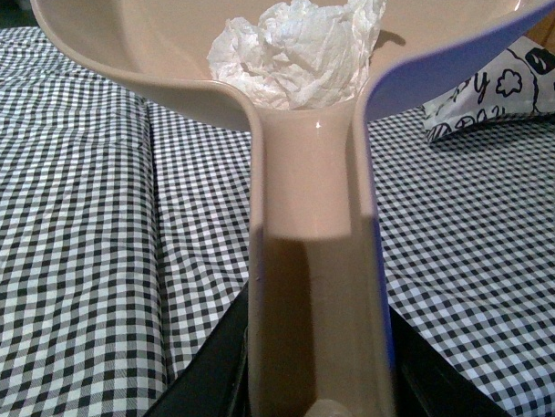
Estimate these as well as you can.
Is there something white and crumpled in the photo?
Yes, there is.

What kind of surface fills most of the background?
A black and white checked cloth

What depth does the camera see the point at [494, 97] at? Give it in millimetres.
807

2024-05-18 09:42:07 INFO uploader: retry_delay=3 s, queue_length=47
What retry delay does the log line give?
3 s

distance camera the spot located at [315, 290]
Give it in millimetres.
90

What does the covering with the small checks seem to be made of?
Woven fabric

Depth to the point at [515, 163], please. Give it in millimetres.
791

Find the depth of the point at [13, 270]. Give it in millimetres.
456

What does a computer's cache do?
It keeps recently or often used data close at hand so it can be fetched faster.

